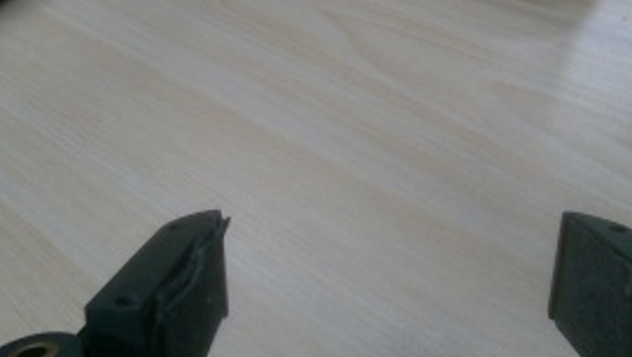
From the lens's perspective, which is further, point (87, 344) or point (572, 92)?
point (572, 92)

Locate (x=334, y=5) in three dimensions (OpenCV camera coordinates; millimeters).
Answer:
(9, -80, 241)

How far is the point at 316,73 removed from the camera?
21.4 centimetres

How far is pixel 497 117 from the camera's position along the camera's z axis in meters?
0.185

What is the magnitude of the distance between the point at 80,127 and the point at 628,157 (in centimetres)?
20.7

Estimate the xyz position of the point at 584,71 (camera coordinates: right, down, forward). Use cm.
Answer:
(10.4, -4.2, 19.4)

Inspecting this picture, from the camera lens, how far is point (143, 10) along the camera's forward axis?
0.260 metres

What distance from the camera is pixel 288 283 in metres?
0.156

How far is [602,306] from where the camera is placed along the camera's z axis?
8.2 centimetres

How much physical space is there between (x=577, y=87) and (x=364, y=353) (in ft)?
0.424

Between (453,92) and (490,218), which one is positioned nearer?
(490,218)

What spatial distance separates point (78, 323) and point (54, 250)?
31 millimetres

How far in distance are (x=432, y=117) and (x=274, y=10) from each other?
4.01 inches

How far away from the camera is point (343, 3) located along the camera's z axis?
0.793ft

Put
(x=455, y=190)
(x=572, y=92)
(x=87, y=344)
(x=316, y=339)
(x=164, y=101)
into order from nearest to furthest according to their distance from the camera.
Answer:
(x=87, y=344)
(x=316, y=339)
(x=455, y=190)
(x=572, y=92)
(x=164, y=101)

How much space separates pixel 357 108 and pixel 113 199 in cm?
9.7

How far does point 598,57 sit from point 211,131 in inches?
6.12

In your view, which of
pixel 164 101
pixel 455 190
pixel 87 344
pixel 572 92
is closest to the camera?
pixel 87 344

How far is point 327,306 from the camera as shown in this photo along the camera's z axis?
0.488 feet

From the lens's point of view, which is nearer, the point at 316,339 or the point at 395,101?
the point at 316,339

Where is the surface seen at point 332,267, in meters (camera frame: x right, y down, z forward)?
(0.005, 0.028, 0.157)

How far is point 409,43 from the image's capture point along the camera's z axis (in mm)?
218

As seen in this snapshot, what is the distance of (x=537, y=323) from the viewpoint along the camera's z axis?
136 mm
